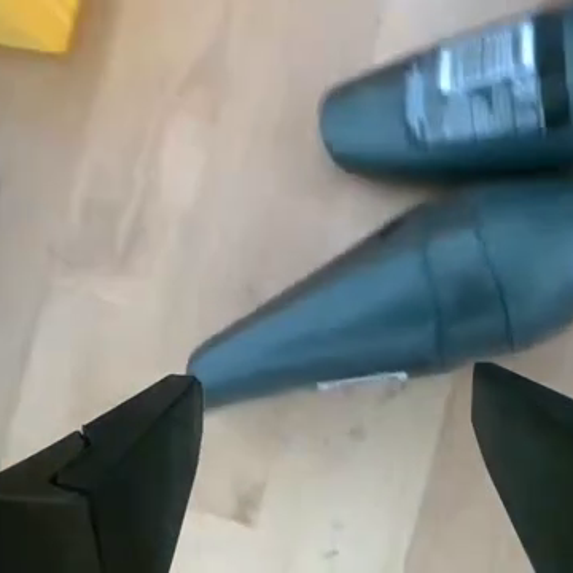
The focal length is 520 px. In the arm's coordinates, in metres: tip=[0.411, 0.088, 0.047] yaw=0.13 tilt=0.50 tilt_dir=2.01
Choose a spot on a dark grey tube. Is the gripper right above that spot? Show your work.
Dark grey tube: at (441, 295)
Spot straight below the gripper: (339, 378)
Offset right in the picture ≈ 0.025 m
Offset up in the picture ≈ 0.019 m
Picture right, in the arm's axes = (cos(yaw), sin(yaw)) = (cos(0.13), sin(0.13)) = (0.992, 0.130)
Picture up, in the arm's axes = (-sin(yaw), cos(yaw)) = (-0.130, 0.992)
Move = offset right · picture right + offset up · picture up = 0.025 · (0.992, 0.130) + 0.019 · (-0.130, 0.992) = (0.022, 0.022) m
Goal = tip + move = (0.411, 0.088) + (0.022, 0.022) = (0.433, 0.110) m
Distance to move = √(0.022² + 0.022²) = 0.031 m
Lined up (within 0.02 m)? 0.031 ≥ 0.02, so no
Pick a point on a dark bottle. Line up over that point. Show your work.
Dark bottle: at (521, 96)
Spot straight below the gripper: (339, 378)
Offset right in the picture ≈ 0.045 m
Offset up in the picture ≈ 0.065 m
Picture right, in the arm's axes = (cos(yaw), sin(yaw)) = (cos(0.13), sin(0.13)) = (0.992, 0.130)
Picture up, in the arm's axes = (-sin(yaw), cos(yaw)) = (-0.130, 0.992)
Move = offset right · picture right + offset up · picture up = 0.045 · (0.992, 0.130) + 0.065 · (-0.130, 0.992) = (0.036, 0.070) m
Goal = tip + move = (0.411, 0.088) + (0.036, 0.070) = (0.447, 0.158) m
Distance to move = √(0.036² + 0.070²) = 0.079 m
Already lined up (within 0.02 m)? 0.079 ≥ 0.02, so no
